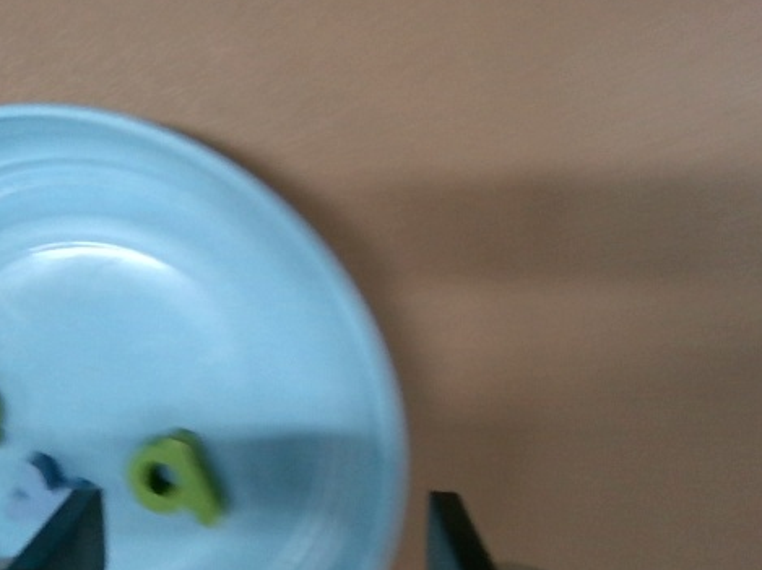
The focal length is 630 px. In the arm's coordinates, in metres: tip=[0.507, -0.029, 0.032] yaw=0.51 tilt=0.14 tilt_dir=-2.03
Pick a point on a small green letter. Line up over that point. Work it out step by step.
Small green letter: at (171, 476)
Where the gripper would land: (283, 476)
Error right in the image ≈ -0.037 m
Error up in the image ≈ -0.001 m
Image right, in the arm's axes = (cos(yaw), sin(yaw)) = (cos(0.51), sin(0.51)) = (0.873, 0.488)
Image up, in the arm's axes = (-sin(yaw), cos(yaw)) = (-0.488, 0.873)
Move = error right * image right + error up * image up = -0.037 * (0.873, 0.488) + (-0.001) * (-0.488, 0.873) = (-0.032, -0.019) m
Target = tip + move = (0.507, -0.029) + (-0.032, -0.019) = (0.475, -0.048) m
Distance to move = sqrt((-0.032)^2 + (-0.019)^2) = 0.037 m
Lined up to begin with (within 0.02 m)? 0.037 >= 0.02, so no
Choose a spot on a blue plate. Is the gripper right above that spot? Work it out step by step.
Blue plate: at (73, 257)
Where the gripper would land: (283, 476)
Error right in the image ≈ -0.064 m
Error up in the image ≈ 0.069 m
Image right, in the arm's axes = (cos(yaw), sin(yaw)) = (cos(0.51), sin(0.51)) = (0.873, 0.488)
Image up, in the arm's axes = (-sin(yaw), cos(yaw)) = (-0.488, 0.873)
Move = error right * image right + error up * image up = -0.064 * (0.873, 0.488) + 0.069 * (-0.488, 0.873) = (-0.090, 0.029) m
Target = tip + move = (0.507, -0.029) + (-0.090, 0.029) = (0.417, 0.000) m
Distance to move = sqrt((-0.090)^2 + 0.029^2) = 0.095 m
Lined up (within 0.02 m)? 0.095 >= 0.02, so no
